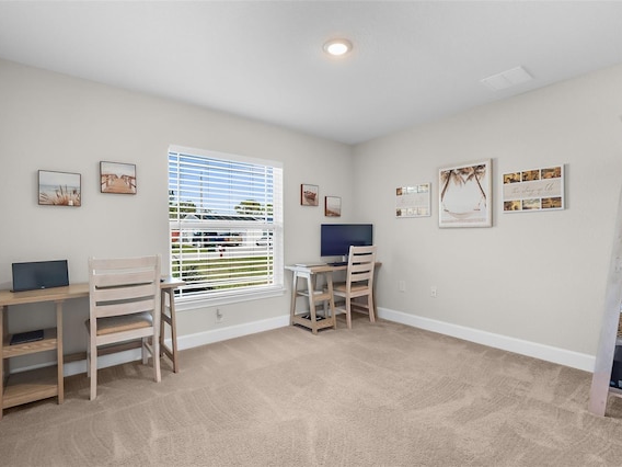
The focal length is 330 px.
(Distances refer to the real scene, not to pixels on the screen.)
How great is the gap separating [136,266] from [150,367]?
100 centimetres

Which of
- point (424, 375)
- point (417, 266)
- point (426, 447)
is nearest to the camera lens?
point (426, 447)

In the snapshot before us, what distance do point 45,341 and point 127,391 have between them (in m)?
0.63

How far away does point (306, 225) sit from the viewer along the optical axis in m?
4.24

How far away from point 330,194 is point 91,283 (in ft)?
9.83

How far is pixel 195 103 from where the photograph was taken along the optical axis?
3.27 meters

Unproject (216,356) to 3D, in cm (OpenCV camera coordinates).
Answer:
(-87, 113, 302)

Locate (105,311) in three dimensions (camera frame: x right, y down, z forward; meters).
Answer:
(-1.43, 0.55, 2.30)

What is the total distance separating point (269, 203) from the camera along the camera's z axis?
3974 millimetres

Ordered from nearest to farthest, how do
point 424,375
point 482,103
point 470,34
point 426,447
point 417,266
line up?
point 426,447 < point 470,34 < point 424,375 < point 482,103 < point 417,266

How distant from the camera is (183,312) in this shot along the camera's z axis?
3225mm

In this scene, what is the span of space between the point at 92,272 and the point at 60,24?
1.56 m

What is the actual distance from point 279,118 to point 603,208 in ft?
10.2

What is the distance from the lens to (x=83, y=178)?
108 inches

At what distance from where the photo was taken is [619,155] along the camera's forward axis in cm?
248

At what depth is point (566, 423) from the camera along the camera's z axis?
1899mm

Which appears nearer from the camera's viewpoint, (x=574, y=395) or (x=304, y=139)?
(x=574, y=395)

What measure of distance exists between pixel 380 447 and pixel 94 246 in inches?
104

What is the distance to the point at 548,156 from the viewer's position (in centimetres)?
283

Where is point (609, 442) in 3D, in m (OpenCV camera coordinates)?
(1.60, 1.12, 1.72)

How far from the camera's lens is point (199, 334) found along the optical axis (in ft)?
10.9

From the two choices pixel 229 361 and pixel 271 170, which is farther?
pixel 271 170

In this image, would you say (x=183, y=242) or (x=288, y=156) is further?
(x=288, y=156)
